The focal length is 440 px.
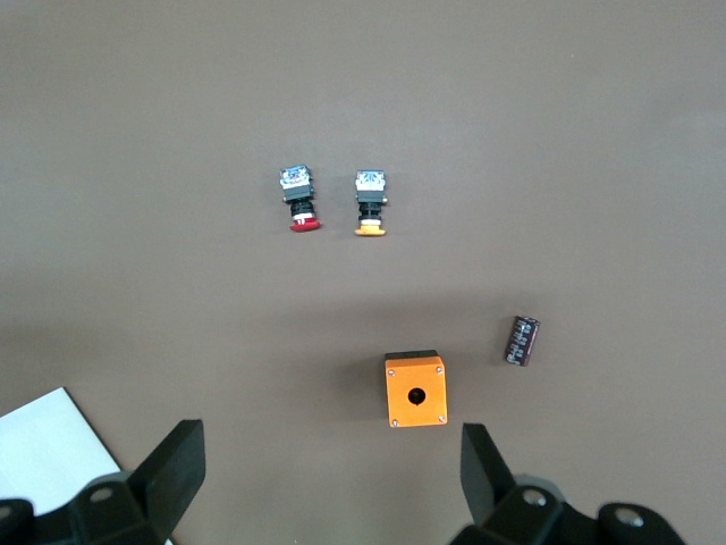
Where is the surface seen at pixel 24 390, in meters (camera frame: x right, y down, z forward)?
(-0.482, 0.163, 0.613)

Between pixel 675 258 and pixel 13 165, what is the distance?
0.886 m

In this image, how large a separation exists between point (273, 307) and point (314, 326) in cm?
6.1

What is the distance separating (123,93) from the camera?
1.840 feet

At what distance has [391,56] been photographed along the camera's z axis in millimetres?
550

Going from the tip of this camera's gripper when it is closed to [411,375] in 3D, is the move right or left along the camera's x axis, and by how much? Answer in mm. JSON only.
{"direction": "right", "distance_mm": 67}

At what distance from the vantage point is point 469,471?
141mm

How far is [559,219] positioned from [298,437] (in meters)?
0.464

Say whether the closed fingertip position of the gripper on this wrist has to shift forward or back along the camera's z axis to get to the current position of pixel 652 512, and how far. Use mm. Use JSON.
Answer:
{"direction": "back", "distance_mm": 66}

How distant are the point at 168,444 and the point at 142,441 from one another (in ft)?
1.923

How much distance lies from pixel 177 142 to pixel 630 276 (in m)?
0.623

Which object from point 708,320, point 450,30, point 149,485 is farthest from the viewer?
point 708,320

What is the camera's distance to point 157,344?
60.3cm

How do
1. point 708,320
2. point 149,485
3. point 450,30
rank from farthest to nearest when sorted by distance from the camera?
point 708,320, point 450,30, point 149,485

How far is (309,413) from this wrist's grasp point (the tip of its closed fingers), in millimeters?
474

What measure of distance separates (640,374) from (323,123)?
0.545m

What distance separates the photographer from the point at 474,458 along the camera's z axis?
12.8cm

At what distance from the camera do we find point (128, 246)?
0.586 meters

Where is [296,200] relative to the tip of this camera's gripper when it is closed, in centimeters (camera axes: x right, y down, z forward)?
(-7.6, -15.3, 39.0)

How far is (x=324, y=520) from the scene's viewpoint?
2.079 ft

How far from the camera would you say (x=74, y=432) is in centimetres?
58.1

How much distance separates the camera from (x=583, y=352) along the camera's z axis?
596mm

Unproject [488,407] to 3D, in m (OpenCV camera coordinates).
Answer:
(0.170, 0.184, 0.608)

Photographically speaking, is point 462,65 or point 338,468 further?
point 338,468

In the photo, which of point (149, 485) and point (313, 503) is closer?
point (149, 485)

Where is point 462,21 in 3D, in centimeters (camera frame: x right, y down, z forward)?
(12.0, -31.6, 54.4)

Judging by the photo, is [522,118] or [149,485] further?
[522,118]
